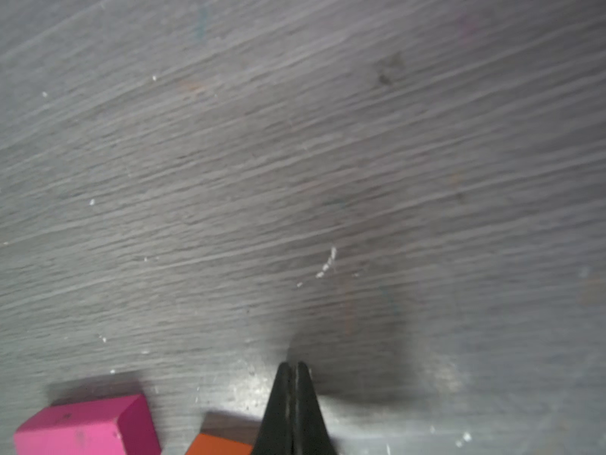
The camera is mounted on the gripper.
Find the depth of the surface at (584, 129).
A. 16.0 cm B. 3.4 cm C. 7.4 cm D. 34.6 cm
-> C
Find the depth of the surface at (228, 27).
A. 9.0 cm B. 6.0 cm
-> A
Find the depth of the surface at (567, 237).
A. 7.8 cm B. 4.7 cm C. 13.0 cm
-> A
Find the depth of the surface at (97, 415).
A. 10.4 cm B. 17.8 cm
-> A
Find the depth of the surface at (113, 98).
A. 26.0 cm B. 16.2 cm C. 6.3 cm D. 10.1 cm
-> D
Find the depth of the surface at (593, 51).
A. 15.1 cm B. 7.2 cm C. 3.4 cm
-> B
